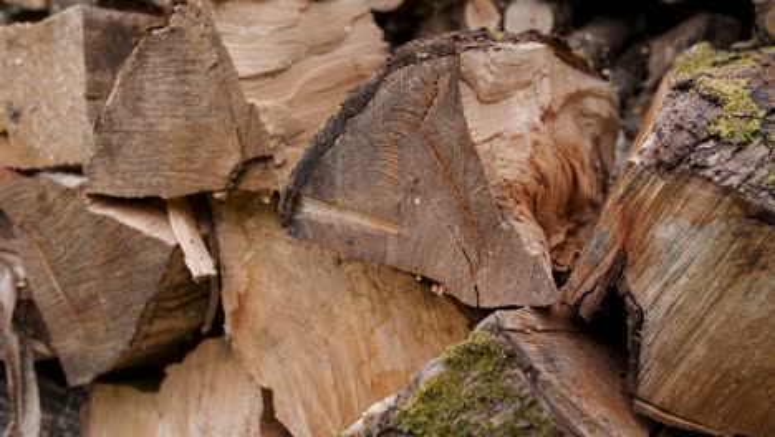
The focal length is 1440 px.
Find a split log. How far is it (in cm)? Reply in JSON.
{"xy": [464, 168], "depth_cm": 82.7}
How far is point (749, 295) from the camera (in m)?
0.742
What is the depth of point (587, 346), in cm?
82.6
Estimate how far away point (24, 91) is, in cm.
107.7
